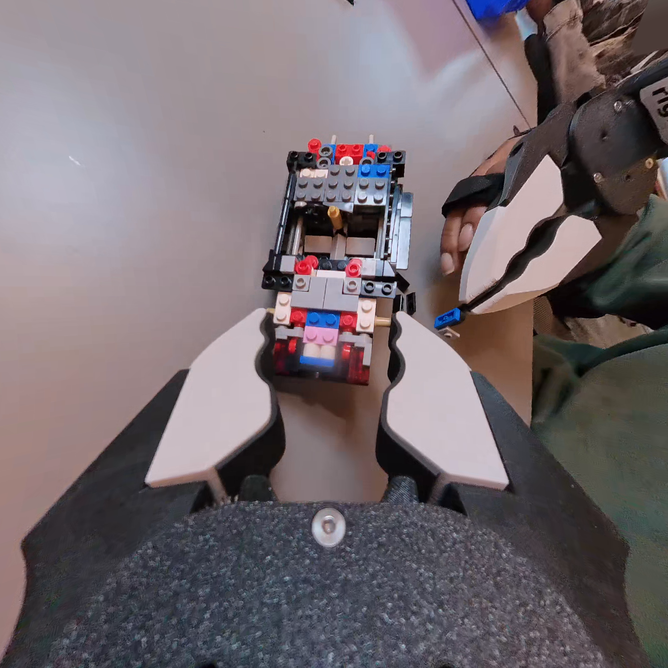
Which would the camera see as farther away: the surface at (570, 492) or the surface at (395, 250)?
surface at (395, 250)
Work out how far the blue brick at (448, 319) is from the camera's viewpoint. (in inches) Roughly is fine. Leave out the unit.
6
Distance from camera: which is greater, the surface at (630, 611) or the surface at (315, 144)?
surface at (630, 611)
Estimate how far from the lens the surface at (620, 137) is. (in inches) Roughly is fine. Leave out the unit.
6
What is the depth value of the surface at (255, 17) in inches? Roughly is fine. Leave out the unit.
8
